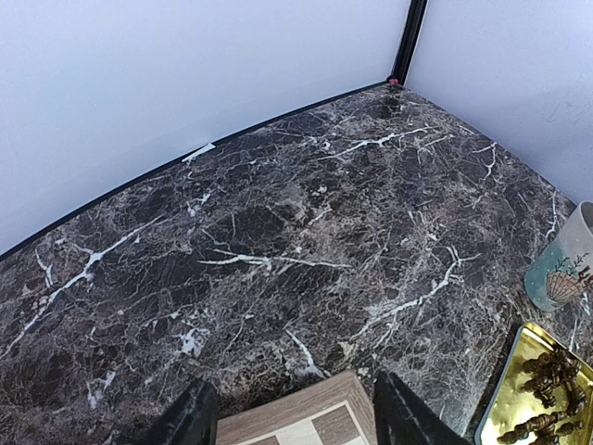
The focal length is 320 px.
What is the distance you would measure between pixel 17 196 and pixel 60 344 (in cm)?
20.8

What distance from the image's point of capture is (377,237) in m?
0.388

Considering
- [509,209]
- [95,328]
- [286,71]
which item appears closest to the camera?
[95,328]

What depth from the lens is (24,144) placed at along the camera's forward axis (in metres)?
0.286

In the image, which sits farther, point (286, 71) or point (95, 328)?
point (286, 71)

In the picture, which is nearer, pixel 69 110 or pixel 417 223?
pixel 69 110

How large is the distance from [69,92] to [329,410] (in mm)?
431

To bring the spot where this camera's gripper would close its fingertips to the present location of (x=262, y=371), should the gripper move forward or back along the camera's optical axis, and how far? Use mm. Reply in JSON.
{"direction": "forward", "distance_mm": 180}

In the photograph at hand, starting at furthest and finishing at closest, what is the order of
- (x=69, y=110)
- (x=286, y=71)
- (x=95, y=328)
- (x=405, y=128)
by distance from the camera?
(x=405, y=128) > (x=286, y=71) > (x=69, y=110) > (x=95, y=328)

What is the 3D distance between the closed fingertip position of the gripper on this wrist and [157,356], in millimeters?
231

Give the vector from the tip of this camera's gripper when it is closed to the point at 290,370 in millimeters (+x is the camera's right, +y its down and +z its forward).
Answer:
(-1, 82, 183)

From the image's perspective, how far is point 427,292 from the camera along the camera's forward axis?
1.114 feet

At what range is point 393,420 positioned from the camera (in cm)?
6.4

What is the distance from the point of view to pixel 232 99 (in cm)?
48.5

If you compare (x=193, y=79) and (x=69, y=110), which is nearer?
(x=69, y=110)

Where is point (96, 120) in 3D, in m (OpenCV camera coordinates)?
(-0.248, -0.134, 0.346)

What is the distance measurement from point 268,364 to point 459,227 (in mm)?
321

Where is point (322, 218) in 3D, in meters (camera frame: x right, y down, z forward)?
(0.043, -0.007, 0.402)

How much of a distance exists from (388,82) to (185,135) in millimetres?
547

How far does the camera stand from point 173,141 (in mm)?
459

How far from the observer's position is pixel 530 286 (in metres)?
0.338

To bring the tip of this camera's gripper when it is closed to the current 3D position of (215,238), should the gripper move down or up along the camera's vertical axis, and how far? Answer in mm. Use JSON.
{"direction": "up", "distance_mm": 37}

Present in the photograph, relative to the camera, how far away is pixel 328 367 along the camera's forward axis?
27.9cm

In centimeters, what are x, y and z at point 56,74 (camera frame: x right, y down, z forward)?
(-26.8, -17.1, 27.0)

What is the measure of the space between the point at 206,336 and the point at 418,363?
21.5cm

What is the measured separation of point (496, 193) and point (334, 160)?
29.5 centimetres

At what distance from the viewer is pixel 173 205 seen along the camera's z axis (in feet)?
1.294
